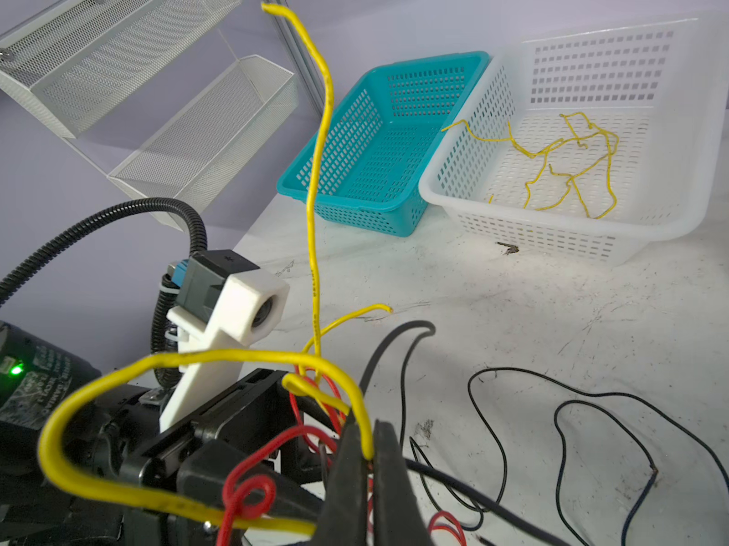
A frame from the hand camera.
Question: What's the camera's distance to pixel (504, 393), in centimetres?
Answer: 32.3 centimeters

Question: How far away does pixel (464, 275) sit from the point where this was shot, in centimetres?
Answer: 41.5 centimeters

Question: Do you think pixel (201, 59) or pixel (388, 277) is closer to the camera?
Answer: pixel (388, 277)

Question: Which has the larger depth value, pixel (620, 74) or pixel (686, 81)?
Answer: pixel (620, 74)

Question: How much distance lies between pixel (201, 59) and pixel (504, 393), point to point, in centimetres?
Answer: 69.6 centimeters

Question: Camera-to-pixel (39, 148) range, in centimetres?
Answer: 43.3 centimeters

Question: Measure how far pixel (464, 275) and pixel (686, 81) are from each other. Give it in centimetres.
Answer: 35.4 centimeters

